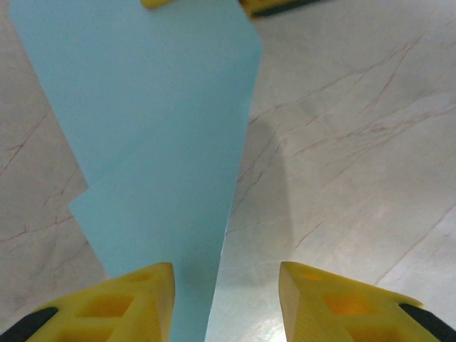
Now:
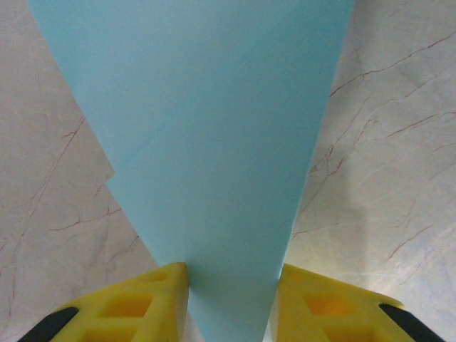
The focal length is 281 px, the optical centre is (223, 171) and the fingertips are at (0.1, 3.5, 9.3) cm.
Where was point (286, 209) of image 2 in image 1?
[223, 214]
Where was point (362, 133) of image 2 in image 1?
[276, 151]
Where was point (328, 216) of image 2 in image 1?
[252, 217]
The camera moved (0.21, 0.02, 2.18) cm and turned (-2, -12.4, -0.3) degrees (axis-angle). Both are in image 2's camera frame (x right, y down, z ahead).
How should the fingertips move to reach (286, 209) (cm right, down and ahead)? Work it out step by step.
Same point in image 1: (223, 214)
Lens distortion: small
Corrected for the turn = (223, 214) rotated by (2, 12.4, 0.3) degrees = (284, 205)
Shift in y = 205 - 209 = -4 px, too small to triangulate
Estimated depth ~ 9.9 cm
Right of the camera = (x - centre x) * depth / focal length = (286 - 223) * 9.9 / 281 = 2.2 cm
Down from the camera = (y - centre y) * depth / focal length = (209 - 171) * 9.9 / 281 = 1.3 cm
Offset = (right, down, depth) - fingertips = (2.2, 1.3, 9.9) - (0.1, 3.5, 9.3) = (2.1, -2.2, 0.6) cm
Would the fingertips close on that exact spot? maybe
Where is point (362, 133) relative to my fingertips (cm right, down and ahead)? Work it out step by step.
Same point in image 1: (276, 151)
Lens distortion: small
Corrected for the turn = (276, 151) rotated by (2, 12.4, 0.3) degrees = (343, 140)
Shift in x = 343 - 362 = -19 px
Pixels from centre = 343 - 223 = 120 px
Depth = (focal length * move right - pixels from centre * move ahead) / shift = (281 * 0.21 - 120 * 2.18) / (-19) = (59.01 - 261.6) / (-19) = -202.59 / (-19) = 10.7 cm
Right of the camera = (x - centre x) * depth / focal length = (362 - 223) * 10.7 / 281 = 5.3 cm
Down from the camera = (y - centre y) * depth / focal length = (133 - 171) * 10.7 / 281 = -1.4 cm
Offset = (right, down, depth) - fingertips = (5.3, -1.4, 10.7) - (0.1, 3.5, 9.3) = (5.2, -4.9, 1.4) cm
Would the fingertips close on that exact spot? no
